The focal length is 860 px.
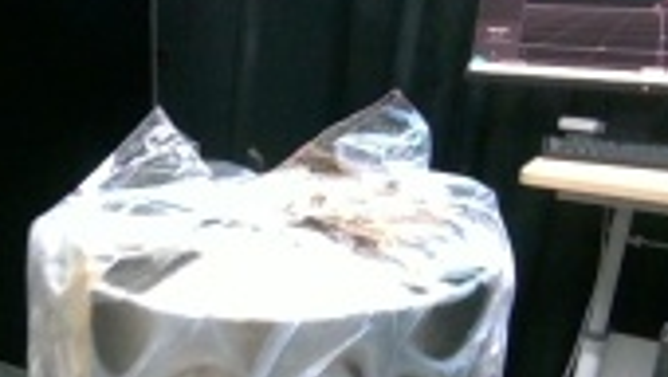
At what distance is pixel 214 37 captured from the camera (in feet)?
4.841

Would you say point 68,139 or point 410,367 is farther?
point 68,139

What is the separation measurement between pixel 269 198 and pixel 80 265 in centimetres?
2.6

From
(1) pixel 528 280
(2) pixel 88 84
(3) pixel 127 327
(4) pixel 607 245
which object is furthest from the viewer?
(1) pixel 528 280

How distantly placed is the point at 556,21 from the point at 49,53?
90.2cm

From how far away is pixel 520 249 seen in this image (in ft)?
6.499

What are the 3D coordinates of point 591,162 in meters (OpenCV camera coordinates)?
(0.398, -0.035, 1.504)

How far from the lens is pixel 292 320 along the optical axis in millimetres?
80

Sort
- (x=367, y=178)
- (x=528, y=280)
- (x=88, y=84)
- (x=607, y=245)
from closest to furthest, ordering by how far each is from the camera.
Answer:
1. (x=367, y=178)
2. (x=88, y=84)
3. (x=607, y=245)
4. (x=528, y=280)

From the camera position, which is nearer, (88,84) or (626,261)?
(88,84)

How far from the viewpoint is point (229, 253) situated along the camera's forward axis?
0.284 feet

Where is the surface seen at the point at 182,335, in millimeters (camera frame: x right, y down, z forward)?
(-14, 14, 80)

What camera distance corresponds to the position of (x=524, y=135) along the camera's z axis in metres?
1.980

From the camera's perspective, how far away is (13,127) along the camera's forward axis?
136.4cm

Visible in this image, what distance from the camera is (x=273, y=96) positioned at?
1619 mm

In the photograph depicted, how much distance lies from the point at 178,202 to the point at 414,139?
29 millimetres

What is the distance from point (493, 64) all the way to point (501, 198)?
38.6 centimetres

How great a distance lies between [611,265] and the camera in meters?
1.674

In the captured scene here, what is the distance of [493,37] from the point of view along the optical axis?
171.1cm

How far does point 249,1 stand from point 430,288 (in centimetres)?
141.8

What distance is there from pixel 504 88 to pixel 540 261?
378mm

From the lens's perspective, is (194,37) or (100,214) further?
(194,37)

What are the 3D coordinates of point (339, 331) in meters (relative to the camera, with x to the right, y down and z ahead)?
(0.000, 0.013, 0.081)
